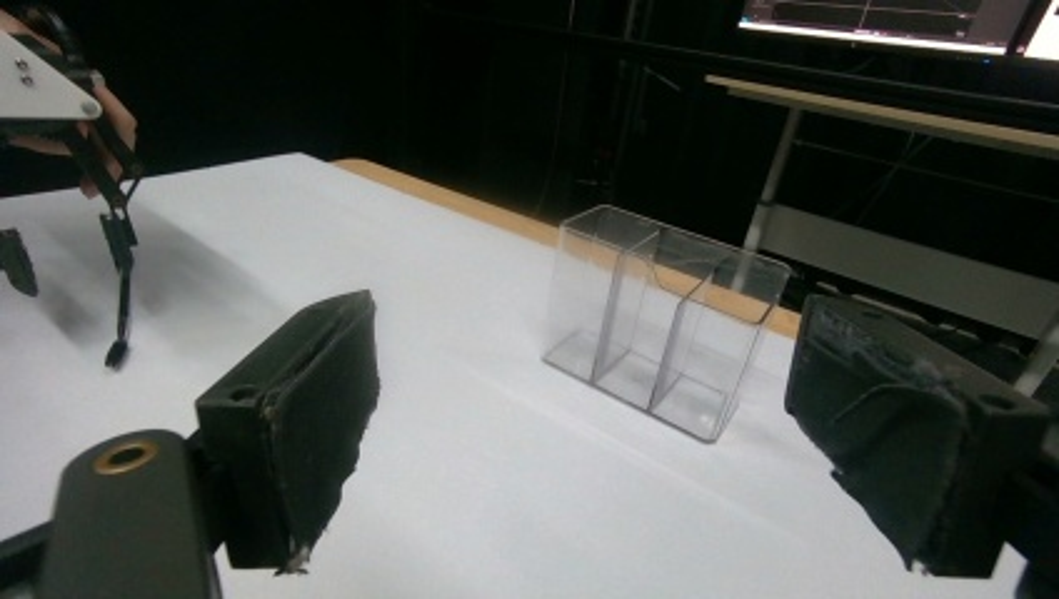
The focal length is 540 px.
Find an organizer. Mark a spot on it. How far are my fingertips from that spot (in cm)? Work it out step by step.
Where the fingertips would meet: pixel (571, 330), depth: about 11.2 cm
Organizer: pixel (663, 300), depth: about 30.6 cm
Forward = object depth - fingertip depth = 30.6 - 11.2 = 19.4 cm
Right of the fingertips: about 6.7 cm
Down from the fingertips: about -0.5 cm
Total distance = sqrt(forward^2 + right^2 + down^2) = sqrt(19.4^2 + 6.7^2 + (-0.5)^2) = 20.5 cm
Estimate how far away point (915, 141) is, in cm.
156.7
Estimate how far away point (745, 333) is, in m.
0.287
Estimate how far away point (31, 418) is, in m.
0.281
